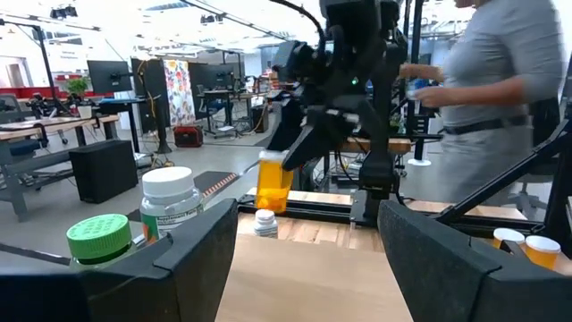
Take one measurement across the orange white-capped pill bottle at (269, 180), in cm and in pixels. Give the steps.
True size: about 3.8 cm
Edges: (257, 179), (291, 183)
Apparent size = sqrt((291 - 257)^2 + (183 - 179)^2) = 34 px
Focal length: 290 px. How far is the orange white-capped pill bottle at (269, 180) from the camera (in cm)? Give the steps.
Distance from the camera = focal length * true size / apparent size = 290 * 3.8 / 34 = 32.4 cm
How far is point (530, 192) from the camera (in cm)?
239.0
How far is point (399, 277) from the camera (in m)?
0.092
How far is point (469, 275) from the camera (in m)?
0.062
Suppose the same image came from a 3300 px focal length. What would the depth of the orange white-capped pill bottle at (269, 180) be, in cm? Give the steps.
Distance from the camera = focal length * true size / apparent size = 3300 * 3.8 / 34 = 368.8 cm
